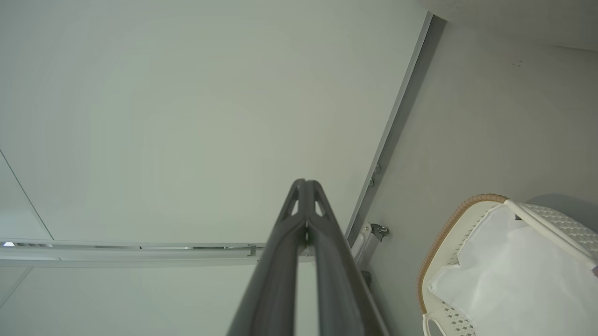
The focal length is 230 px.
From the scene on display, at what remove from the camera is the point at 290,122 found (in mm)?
702

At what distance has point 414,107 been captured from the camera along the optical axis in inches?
28.99

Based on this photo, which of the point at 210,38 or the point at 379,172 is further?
the point at 379,172

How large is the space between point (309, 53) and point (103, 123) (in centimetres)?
60.0

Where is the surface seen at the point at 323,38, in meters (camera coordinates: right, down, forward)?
(0.067, -0.329, 0.586)

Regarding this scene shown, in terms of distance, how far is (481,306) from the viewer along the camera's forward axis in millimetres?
413

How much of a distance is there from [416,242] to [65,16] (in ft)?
3.545

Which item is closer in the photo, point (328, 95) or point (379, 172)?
point (328, 95)

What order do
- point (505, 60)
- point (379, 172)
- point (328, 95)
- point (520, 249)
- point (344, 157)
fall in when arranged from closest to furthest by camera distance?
point (520, 249)
point (505, 60)
point (328, 95)
point (344, 157)
point (379, 172)

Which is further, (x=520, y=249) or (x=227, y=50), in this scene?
(x=227, y=50)

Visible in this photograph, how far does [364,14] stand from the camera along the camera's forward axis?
0.564 meters

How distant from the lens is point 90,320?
2.019 ft

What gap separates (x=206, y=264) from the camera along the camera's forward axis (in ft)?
2.680

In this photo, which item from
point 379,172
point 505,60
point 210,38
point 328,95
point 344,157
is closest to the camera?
point 505,60

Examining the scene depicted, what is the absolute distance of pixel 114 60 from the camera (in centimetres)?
55.6

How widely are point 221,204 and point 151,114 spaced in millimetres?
374

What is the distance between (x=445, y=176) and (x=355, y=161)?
0.924 feet

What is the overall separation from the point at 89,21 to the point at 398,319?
1.196 m

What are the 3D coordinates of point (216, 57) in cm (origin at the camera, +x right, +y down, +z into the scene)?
(-20.7, -28.1, 58.3)

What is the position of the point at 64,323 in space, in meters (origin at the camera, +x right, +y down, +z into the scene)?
(-0.647, 0.437, 0.595)

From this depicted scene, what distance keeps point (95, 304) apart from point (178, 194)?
388mm

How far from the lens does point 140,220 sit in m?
0.836

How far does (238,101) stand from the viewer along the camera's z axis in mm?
649
